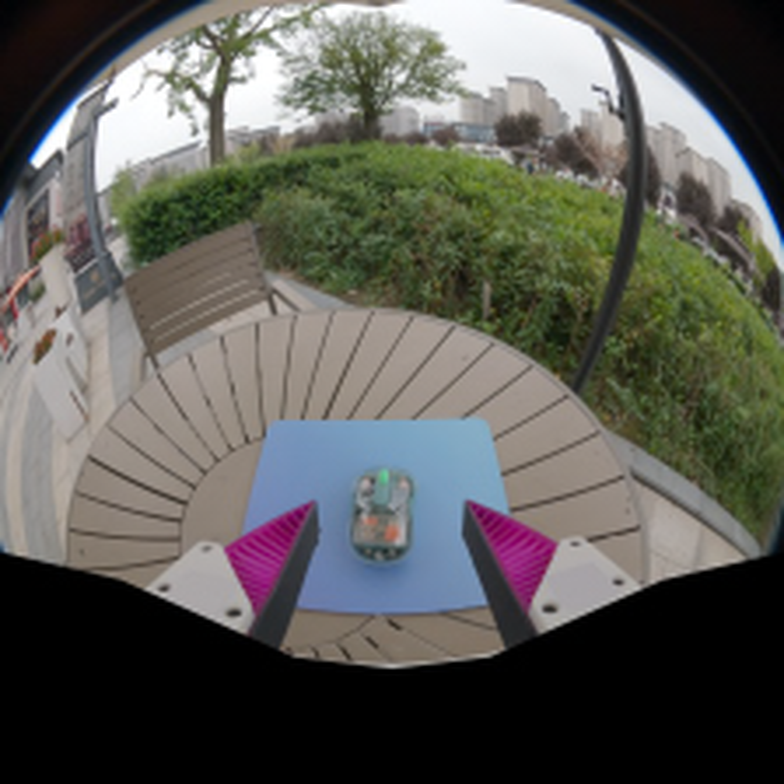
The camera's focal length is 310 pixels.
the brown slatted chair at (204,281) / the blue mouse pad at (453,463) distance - 36 inches.
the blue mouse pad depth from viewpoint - 12 inches.
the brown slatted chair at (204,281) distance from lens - 31 inches.
